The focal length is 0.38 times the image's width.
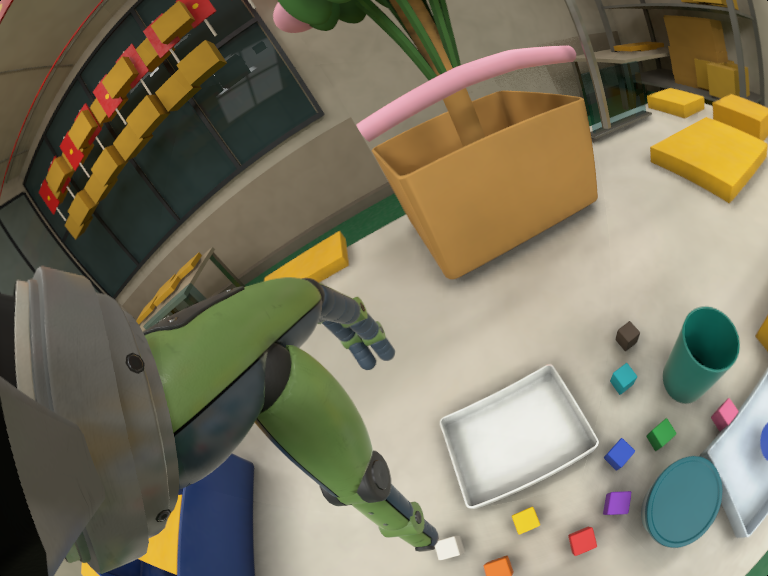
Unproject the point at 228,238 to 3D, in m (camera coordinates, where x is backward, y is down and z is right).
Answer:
(-3.291, -0.633, -1.988)

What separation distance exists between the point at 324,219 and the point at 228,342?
3446mm

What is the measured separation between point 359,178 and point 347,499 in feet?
11.16

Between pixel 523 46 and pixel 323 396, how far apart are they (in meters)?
4.18

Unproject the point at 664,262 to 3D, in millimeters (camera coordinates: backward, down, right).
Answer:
(-352, -47, 518)

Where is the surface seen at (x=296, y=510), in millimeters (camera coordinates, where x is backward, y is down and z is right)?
(-380, 385, -152)

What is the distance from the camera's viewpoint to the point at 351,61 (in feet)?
7.79

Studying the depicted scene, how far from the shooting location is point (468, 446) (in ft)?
1.15

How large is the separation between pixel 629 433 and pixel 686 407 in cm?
9.8

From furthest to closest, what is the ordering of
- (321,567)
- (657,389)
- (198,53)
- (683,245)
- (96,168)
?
(96,168), (198,53), (683,245), (321,567), (657,389)

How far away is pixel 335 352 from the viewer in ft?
2.04

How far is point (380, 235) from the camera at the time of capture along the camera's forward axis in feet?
2.94

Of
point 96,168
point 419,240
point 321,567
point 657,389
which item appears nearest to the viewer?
point 657,389

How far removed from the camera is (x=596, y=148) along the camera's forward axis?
0.68m

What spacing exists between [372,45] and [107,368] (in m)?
3.43

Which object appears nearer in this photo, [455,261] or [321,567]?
[321,567]

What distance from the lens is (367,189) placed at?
3.29 m

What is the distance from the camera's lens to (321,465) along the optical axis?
0.250 feet

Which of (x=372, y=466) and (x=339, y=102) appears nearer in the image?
(x=372, y=466)

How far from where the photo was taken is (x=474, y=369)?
17.24 inches

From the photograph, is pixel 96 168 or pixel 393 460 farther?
pixel 96 168

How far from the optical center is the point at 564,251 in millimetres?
502

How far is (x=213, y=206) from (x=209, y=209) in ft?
0.23
